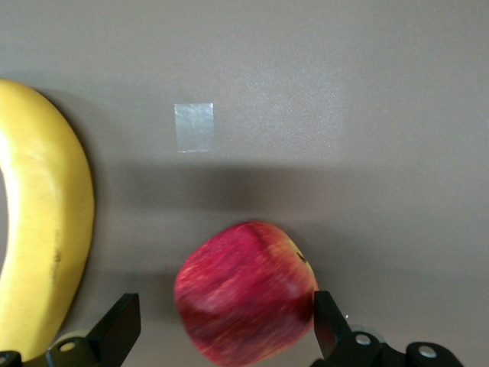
Imagine showing someone this image flipped left-to-right; which object would they see farther right, the banana or the apple?
Options: the apple | the banana
Answer:
the banana
Suppose a light puff of air blows the banana slightly toward the camera's left. Do the banana and the apple end up closer together or further apart?
Options: further apart | closer together
Answer:
further apart
